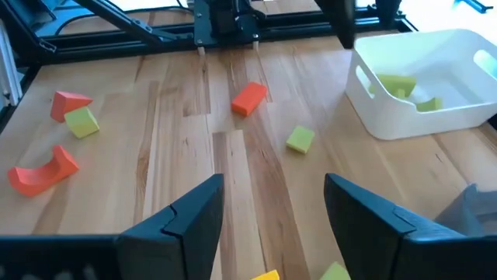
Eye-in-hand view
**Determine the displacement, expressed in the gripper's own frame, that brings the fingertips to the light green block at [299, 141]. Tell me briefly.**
You'd move 5.1 cm right, 6.4 cm down and 22.3 cm forward.

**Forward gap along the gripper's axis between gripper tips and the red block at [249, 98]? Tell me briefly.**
About 30.1 cm along the axis.

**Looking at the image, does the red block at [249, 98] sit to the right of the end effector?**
no

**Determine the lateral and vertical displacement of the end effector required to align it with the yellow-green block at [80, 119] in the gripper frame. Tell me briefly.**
Go 26.1 cm left and 4.2 cm down.

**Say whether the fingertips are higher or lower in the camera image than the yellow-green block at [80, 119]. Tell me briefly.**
In the camera image, the fingertips appear lower than the yellow-green block at [80, 119].

